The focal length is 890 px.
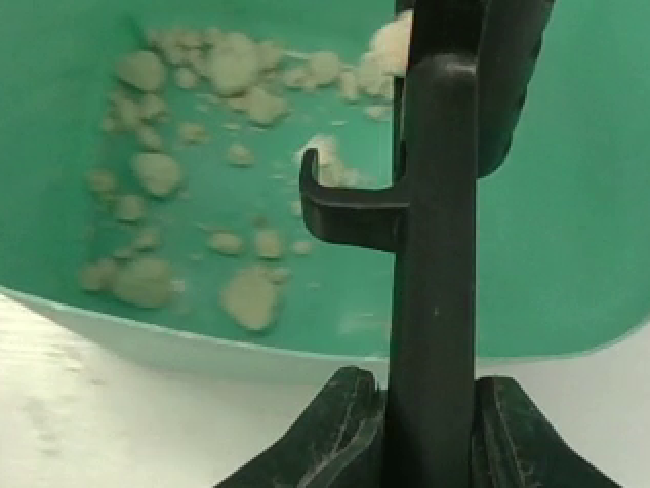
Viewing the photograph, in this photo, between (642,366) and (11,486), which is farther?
(642,366)

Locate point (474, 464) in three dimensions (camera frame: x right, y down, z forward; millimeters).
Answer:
(19, 27, 108)

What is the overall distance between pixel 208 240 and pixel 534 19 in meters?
0.32

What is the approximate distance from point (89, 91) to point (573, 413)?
0.980 ft

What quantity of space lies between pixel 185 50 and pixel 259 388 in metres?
0.18

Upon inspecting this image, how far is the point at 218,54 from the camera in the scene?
0.47 meters

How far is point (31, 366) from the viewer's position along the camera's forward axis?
1.437 ft

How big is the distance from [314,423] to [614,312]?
14.2 cm

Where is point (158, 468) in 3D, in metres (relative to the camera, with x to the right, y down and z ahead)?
(-0.078, 0.108, 0.436)

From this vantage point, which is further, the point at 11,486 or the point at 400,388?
the point at 11,486

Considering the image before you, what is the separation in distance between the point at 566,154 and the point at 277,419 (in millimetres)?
207

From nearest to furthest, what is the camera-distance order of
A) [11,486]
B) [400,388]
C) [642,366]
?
[400,388] < [11,486] < [642,366]

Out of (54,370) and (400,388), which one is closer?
(400,388)

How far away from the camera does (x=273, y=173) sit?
46.8cm

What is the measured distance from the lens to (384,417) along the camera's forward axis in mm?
120

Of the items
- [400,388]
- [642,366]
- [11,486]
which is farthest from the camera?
[642,366]

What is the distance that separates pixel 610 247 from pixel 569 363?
0.769ft

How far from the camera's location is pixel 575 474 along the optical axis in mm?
90

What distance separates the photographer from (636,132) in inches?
10.92

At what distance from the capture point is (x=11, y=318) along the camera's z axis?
441 millimetres

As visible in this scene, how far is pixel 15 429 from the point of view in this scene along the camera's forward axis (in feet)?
1.41

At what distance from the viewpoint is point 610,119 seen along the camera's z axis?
0.30m

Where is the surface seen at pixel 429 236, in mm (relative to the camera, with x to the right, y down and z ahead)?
(17, -1, 137)
